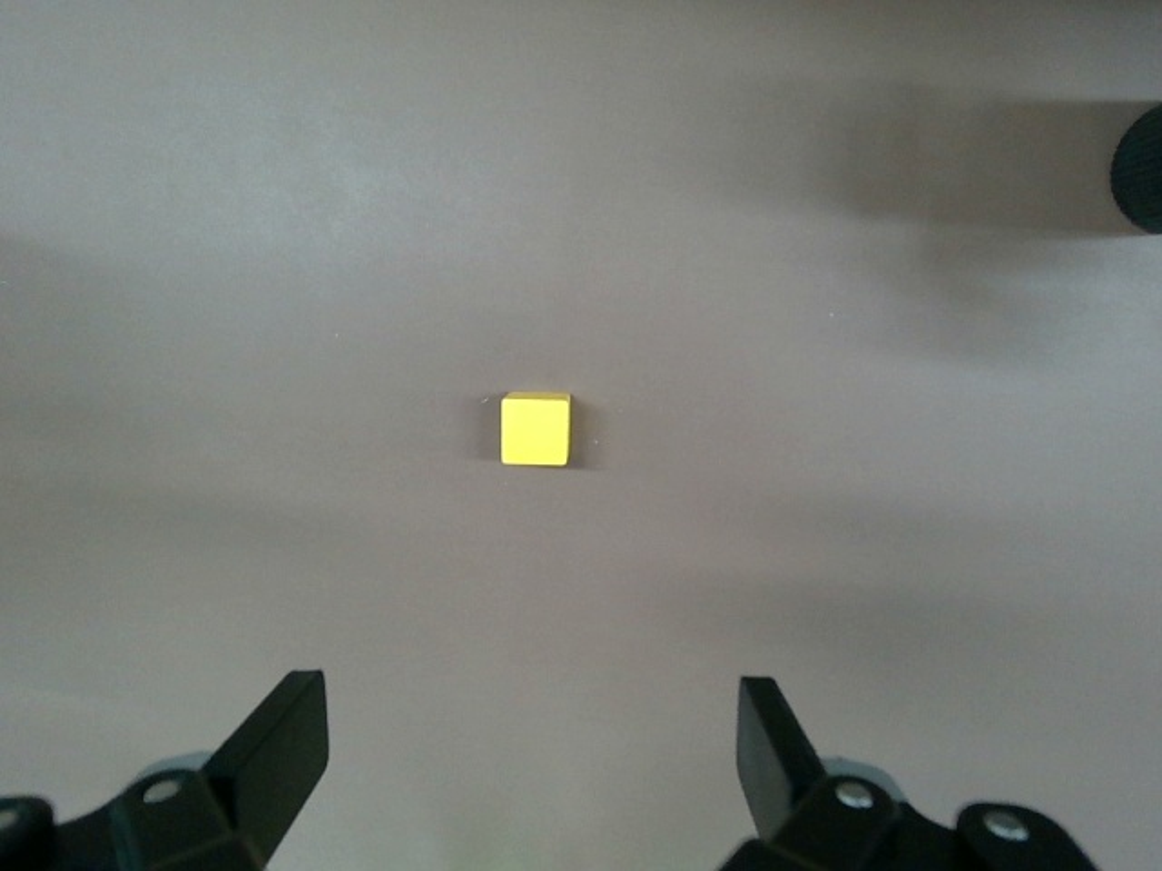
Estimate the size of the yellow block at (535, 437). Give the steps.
Physical size ≈ 5.4 cm
Edges: (535, 392), (535, 465)
Size in the image = 465 − 392 = 73 px
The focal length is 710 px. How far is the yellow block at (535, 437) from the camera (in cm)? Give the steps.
Depth = focal length × physical size ÷ size in the image = 710 × 5.4 ÷ 73 = 52.5 cm
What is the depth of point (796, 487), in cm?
57.5
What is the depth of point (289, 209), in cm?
54.7
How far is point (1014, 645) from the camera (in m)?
0.59
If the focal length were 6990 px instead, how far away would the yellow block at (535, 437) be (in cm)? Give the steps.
Depth = focal length × physical size ÷ size in the image = 6990 × 5.4 ÷ 73 = 517.1 cm
